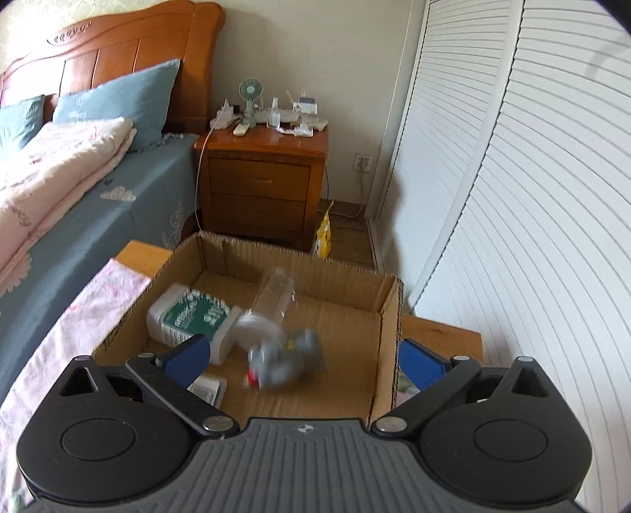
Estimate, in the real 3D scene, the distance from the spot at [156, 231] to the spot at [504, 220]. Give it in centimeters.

90.6 centimeters

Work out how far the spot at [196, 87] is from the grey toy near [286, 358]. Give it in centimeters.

115.7 centimeters

